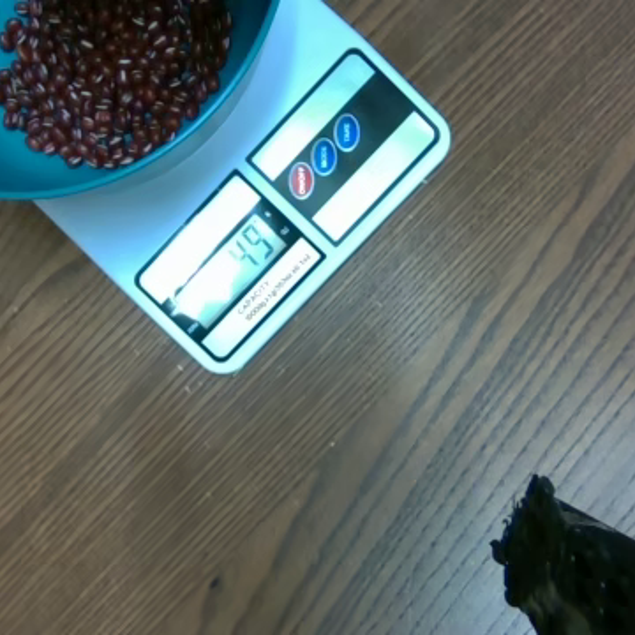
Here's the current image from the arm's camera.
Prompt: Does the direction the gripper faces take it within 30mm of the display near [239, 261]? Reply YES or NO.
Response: YES.

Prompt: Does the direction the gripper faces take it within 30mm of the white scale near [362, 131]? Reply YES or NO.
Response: NO.

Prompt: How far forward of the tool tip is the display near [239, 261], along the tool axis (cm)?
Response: About 16.9cm along the axis.

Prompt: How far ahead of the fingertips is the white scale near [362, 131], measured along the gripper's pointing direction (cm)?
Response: The white scale near [362, 131]: 19.0cm.

